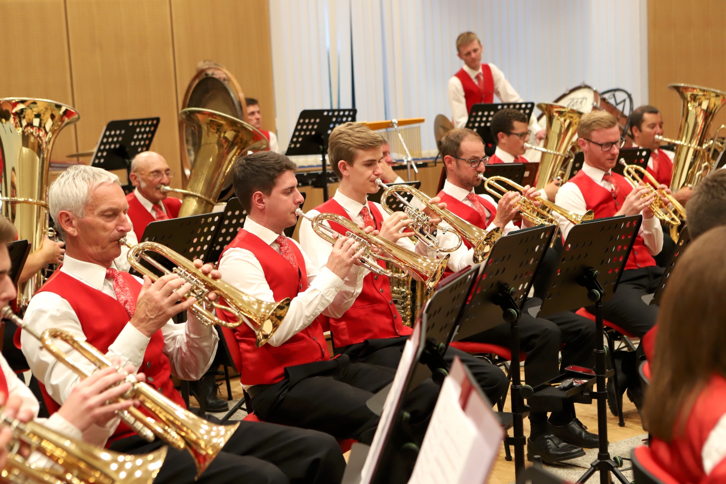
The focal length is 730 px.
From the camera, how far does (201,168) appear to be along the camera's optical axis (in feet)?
15.6

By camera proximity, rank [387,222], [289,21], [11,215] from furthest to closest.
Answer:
[289,21], [11,215], [387,222]

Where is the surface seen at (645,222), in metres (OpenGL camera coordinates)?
(1.64, 0.11, -4.24)

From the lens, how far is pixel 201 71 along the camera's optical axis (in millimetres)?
5777

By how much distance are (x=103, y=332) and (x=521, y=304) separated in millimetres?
1645

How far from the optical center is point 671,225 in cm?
481

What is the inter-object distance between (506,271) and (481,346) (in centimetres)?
76

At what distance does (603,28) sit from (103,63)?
6.40 m

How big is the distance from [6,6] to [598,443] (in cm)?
659

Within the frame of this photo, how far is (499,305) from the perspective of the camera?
289 cm

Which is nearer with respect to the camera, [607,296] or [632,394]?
[607,296]

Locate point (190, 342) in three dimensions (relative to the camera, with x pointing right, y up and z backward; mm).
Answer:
(-591, -346, -2512)

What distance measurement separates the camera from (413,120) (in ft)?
24.6

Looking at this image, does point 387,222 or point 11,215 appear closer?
point 387,222

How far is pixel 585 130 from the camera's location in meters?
4.61

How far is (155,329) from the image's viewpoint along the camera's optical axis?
7.11 ft

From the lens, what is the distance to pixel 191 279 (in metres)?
2.39

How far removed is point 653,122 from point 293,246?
14.7ft

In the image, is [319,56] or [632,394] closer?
[632,394]

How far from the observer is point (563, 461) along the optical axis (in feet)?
11.1

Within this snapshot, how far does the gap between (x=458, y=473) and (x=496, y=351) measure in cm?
246

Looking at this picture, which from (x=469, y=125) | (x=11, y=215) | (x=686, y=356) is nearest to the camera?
(x=686, y=356)

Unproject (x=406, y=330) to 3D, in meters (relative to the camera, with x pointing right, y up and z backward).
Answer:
(0.20, -0.40, -3.33)
